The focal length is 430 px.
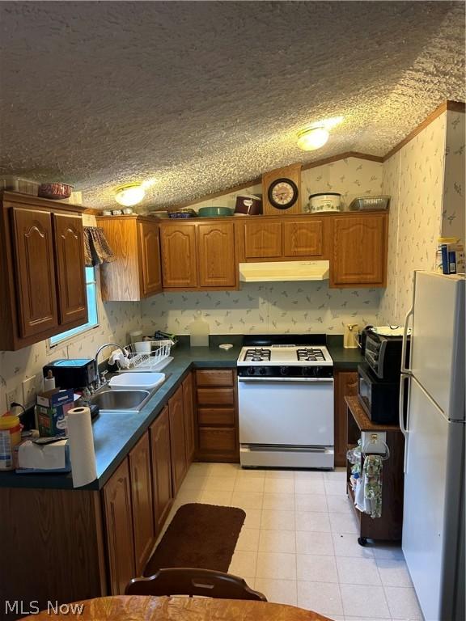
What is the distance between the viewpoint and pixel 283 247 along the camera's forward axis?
11.9 ft

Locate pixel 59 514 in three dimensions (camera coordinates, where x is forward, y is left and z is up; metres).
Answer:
(1.78, 0.72, -0.84)

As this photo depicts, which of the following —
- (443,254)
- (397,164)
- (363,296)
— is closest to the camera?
(443,254)

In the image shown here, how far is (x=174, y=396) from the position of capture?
9.97 ft

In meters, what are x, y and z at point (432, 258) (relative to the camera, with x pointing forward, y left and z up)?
(2.52, -1.17, 0.31)

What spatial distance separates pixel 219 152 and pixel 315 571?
245 cm

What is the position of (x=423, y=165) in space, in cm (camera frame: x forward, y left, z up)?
(263, -117, 89)

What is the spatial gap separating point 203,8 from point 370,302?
3183mm

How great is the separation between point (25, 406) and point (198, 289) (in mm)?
1844

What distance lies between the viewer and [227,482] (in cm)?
334

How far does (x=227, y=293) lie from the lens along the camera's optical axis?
4066 millimetres

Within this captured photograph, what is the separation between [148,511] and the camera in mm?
2457

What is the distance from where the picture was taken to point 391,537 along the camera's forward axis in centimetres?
254

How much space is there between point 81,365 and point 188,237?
167cm

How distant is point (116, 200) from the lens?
9.48 feet

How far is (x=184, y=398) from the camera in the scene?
330cm

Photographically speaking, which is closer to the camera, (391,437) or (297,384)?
(391,437)

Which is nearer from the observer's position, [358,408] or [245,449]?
[358,408]

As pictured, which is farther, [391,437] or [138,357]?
[138,357]

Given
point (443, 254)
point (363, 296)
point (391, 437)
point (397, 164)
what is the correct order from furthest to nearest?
point (363, 296), point (397, 164), point (391, 437), point (443, 254)

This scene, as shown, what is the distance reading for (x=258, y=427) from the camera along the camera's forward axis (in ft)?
11.3

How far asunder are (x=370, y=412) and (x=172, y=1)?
2.27 metres

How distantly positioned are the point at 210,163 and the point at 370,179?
1.63 metres
